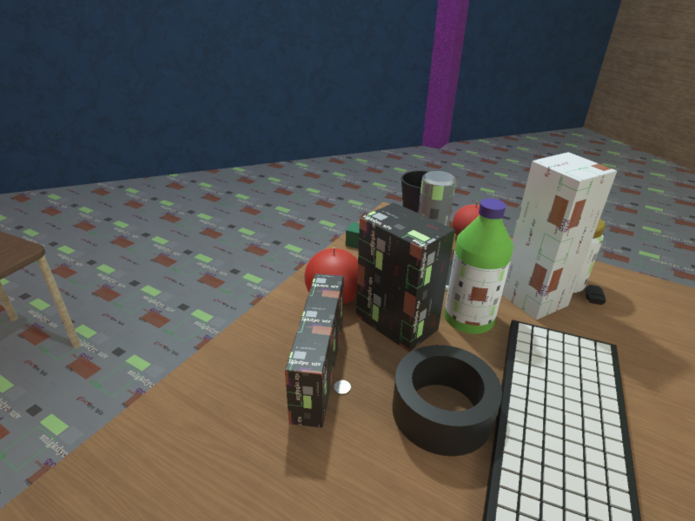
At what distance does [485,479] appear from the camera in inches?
17.65

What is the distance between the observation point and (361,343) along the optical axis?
603mm

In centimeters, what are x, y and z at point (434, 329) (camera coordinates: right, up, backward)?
(11.7, -9.3, -61.8)

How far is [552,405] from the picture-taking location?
0.504 m

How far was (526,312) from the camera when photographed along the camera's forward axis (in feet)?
2.165

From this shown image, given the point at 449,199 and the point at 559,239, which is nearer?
the point at 559,239

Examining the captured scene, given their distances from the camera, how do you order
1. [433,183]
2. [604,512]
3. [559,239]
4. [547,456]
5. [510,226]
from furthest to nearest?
[510,226], [433,183], [559,239], [547,456], [604,512]

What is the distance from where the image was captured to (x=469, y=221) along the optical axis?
783 millimetres

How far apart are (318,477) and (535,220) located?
0.411 metres

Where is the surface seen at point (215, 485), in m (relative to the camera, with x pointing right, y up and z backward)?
(-0.125, -0.214, -0.438)

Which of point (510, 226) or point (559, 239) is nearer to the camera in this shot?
point (559, 239)

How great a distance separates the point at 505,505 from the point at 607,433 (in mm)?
149

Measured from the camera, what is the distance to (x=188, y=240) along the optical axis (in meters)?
2.547

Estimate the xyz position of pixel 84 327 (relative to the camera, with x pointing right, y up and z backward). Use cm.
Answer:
(-110.9, -28.4, -194.5)

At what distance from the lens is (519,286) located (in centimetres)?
65.9

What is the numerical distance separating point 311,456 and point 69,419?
1.462 meters

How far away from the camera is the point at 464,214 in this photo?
79.2 centimetres

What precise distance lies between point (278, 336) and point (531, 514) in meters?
0.349

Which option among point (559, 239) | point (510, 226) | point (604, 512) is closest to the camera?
point (604, 512)

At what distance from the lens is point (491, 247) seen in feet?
1.818

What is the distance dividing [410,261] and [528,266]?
0.681ft

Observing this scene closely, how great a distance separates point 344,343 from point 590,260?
376 millimetres

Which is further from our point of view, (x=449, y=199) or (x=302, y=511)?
(x=449, y=199)
